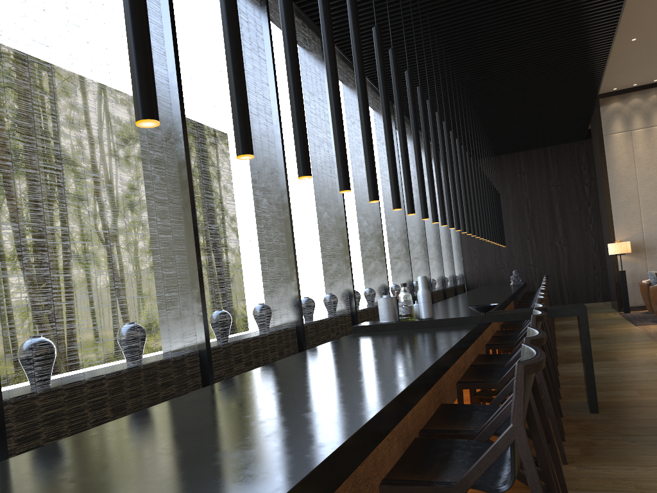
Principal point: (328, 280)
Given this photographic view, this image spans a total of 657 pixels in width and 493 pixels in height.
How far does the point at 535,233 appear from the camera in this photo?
14169mm

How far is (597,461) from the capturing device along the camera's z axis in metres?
3.09

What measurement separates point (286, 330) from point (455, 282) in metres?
9.18

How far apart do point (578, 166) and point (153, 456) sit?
14.2 metres

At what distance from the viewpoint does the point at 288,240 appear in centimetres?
504

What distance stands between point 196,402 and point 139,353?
1057 mm

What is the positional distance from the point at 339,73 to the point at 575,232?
8.70 meters

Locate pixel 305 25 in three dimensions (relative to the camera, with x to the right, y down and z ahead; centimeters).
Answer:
(-24, -272, 609)

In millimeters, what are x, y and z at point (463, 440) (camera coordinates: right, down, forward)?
(512, 606, 2154)

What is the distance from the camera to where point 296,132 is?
240 centimetres

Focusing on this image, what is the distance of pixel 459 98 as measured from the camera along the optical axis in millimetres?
9310

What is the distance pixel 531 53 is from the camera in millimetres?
7721

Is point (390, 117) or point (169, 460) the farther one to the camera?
point (390, 117)

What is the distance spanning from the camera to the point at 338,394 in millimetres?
2135

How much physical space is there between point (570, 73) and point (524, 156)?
18.5 feet

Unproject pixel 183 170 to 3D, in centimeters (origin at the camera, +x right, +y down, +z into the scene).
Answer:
(-93, -70, 364)

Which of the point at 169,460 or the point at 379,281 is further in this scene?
the point at 379,281

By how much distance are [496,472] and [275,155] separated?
3744 mm

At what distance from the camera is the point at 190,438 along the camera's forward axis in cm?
170

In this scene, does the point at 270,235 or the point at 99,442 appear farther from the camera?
the point at 270,235

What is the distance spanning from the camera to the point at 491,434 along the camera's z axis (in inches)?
83.3

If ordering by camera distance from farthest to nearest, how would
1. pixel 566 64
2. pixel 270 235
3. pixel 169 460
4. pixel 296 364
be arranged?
1. pixel 566 64
2. pixel 270 235
3. pixel 296 364
4. pixel 169 460

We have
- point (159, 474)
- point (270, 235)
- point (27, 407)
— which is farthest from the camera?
point (270, 235)
